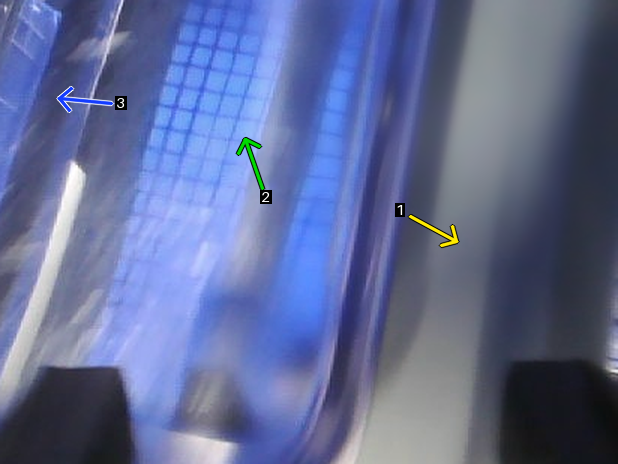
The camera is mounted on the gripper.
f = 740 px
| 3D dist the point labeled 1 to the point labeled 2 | 77 mm |
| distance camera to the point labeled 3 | 248 mm |
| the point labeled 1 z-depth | 216 mm |
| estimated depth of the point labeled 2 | 243 mm |
